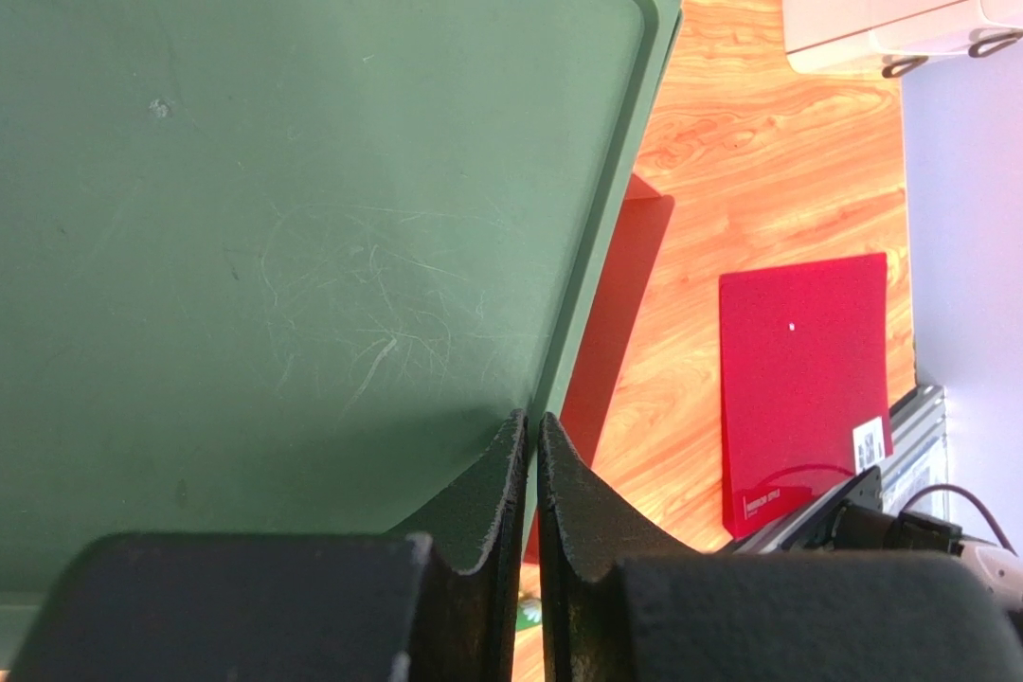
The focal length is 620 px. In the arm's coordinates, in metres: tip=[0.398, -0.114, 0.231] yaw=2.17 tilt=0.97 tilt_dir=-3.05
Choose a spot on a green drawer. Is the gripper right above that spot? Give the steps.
Green drawer: pixel (246, 256)
Going straight down, the gripper lands at: (514, 421)
Gap right in the image ≈ -0.061 m
Gap up in the image ≈ 0.038 m
Image right, in the arm's axes = (cos(yaw), sin(yaw)) = (cos(2.17), sin(2.17)) = (-0.564, 0.826)
Image up, in the arm's axes = (-sin(yaw), cos(yaw)) = (-0.826, -0.564)
Move = gap right × image right + gap up × image up = -0.061 × (-0.564, 0.826) + 0.038 × (-0.826, -0.564) = (0.003, -0.072) m
New position = tip + move = (0.398, -0.114) + (0.003, -0.072) = (0.401, -0.186) m
Length of the move = √(0.003² + (-0.072)²) = 0.072 m
Lined up (within 0.02 m)? 0.072 ≥ 0.02, so no
